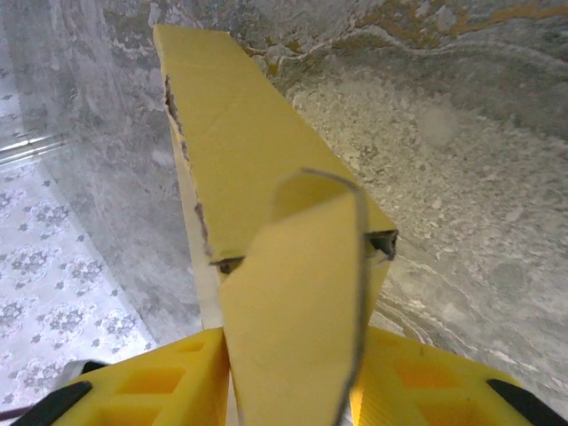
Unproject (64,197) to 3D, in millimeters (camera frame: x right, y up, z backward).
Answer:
(-406, 29, -632)

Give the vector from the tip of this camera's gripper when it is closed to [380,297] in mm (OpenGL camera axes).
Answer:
(42, -3, -64)

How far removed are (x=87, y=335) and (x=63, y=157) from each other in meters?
0.311

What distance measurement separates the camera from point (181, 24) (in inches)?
6.65

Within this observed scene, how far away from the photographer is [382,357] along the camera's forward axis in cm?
7.2

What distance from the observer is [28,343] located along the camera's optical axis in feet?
1.792

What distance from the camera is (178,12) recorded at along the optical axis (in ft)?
0.547

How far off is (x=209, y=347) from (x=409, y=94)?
9.2cm

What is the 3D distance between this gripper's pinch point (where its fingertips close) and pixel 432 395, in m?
0.042

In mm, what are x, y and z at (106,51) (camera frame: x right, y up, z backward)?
(-124, 113, -238)

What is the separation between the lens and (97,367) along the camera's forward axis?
0.253 m

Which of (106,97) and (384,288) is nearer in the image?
(384,288)

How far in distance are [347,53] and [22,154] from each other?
0.690 metres

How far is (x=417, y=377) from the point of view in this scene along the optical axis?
72 mm

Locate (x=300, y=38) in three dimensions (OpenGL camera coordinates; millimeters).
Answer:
(6, 64, -126)

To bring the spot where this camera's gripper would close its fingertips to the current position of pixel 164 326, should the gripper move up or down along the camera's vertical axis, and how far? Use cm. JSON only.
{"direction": "down", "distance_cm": 12.9}

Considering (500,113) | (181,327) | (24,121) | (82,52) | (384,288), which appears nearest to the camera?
(500,113)

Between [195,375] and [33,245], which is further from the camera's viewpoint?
[33,245]

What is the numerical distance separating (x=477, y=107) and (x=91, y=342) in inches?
26.62

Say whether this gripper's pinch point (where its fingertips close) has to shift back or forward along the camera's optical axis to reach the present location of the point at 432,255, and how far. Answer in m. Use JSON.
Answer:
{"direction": "forward", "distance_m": 0.034}

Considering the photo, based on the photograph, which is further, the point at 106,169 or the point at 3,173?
the point at 3,173

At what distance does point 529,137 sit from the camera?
0.090m

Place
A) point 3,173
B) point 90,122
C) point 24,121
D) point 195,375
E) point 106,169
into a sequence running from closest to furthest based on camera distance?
1. point 195,375
2. point 90,122
3. point 106,169
4. point 24,121
5. point 3,173

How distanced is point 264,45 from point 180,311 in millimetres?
344

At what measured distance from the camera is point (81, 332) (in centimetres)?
58.6

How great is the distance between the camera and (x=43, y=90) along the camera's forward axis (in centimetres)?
39.5

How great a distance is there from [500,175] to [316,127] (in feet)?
0.222
